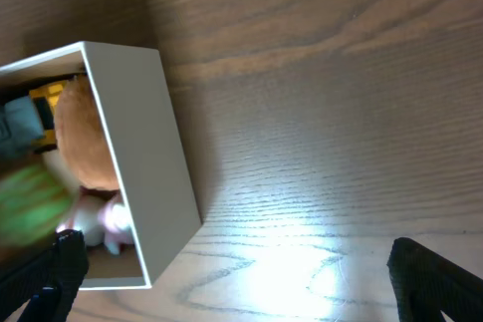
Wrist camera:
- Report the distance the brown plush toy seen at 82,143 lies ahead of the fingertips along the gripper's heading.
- Around 16 centimeters to go.
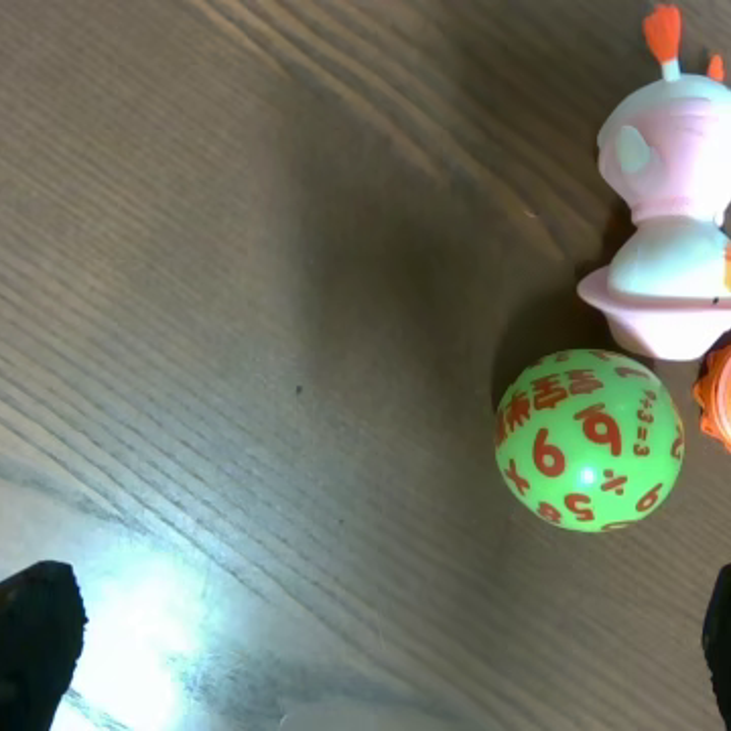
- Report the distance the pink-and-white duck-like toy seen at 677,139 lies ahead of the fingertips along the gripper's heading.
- Around 18 centimeters to go.
